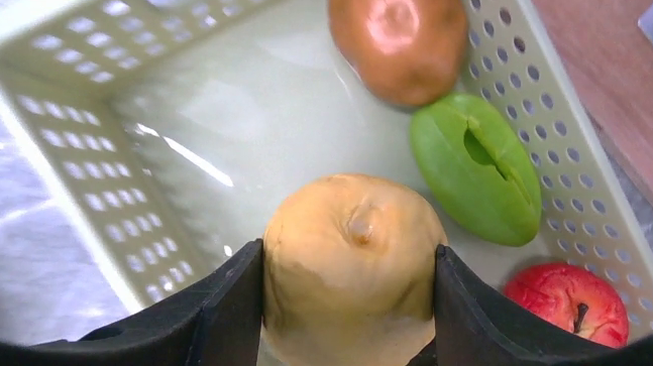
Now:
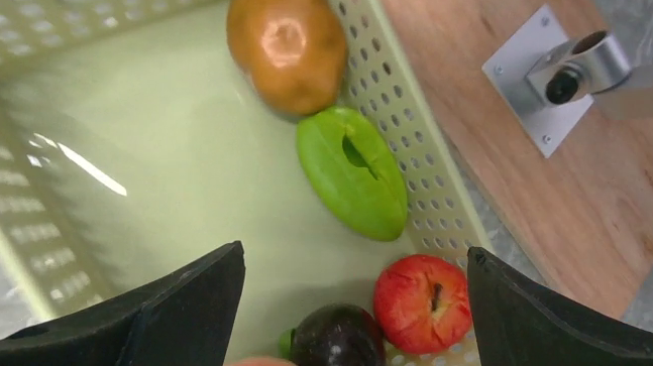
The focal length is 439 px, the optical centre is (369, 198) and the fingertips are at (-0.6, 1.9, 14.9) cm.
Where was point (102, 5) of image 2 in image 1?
[199, 5]
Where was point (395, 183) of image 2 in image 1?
[527, 181]
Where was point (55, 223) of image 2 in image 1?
[156, 212]
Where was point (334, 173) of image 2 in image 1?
[454, 173]
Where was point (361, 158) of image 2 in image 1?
[487, 155]
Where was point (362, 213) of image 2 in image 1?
[488, 216]
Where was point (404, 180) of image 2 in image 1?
[537, 176]
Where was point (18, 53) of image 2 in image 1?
[127, 67]
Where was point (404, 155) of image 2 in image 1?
[538, 147]
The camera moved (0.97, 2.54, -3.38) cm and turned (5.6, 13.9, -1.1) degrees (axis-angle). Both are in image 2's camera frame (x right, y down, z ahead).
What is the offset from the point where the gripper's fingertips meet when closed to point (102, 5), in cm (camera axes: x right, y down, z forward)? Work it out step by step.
In image 1: (199, 5)
Lens distortion: small, but the parallax is too slight for a reliable depth
Estimated depth ≈ 22.7 cm
Right of the camera ≈ -14.0 cm
Down from the camera ≈ -10.1 cm
Offset = (right, down, depth) − fingertips = (-14.0, -10.1, 22.7) − (-0.6, 1.9, 14.9) = (-13.4, -12.0, 7.8) cm
Between the fingers? no
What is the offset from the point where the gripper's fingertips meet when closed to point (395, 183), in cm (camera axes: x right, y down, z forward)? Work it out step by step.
In image 1: (527, 181)
Lens distortion: small
With the camera's turn undone = (527, 181) rotated by (-5.6, -13.9, 1.1) degrees = (414, 226)
Parallax in y = 226 − 183 = 43 px
Pixels from centre = 226 − 198 = 28 px
Depth = (focal length × move down − pixels from centre × move ahead) / parallax = (439 × 2.54 − 28 × (-3.38)) / 43 = (1115.06 − (-94.64)) / 43 = 1209.7 / 43 = 28.1 cm
Right of the camera = (x − centre x) × depth / focal length = (395 − 369) × 28.1 / 439 = 1.7 cm
Down from the camera = (y − centre y) × depth / focal length = (183 − 198) × 28.1 / 439 = -1.0 cm
Offset = (right, down, depth) − fingertips = (1.7, -1.0, 28.1) − (-0.6, 1.9, 14.9) = (2.3, -2.9, 13.2) cm
Between the fingers? no
